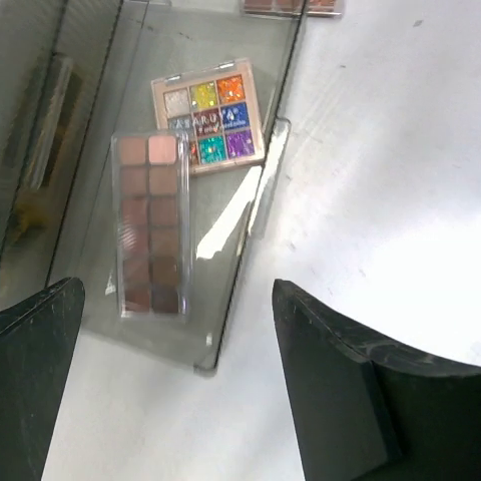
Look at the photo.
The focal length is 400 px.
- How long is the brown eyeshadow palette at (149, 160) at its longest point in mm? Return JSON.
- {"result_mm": 127}
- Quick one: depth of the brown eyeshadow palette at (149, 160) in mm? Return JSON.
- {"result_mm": 269}
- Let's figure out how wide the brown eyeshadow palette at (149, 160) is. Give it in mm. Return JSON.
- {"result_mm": 52}
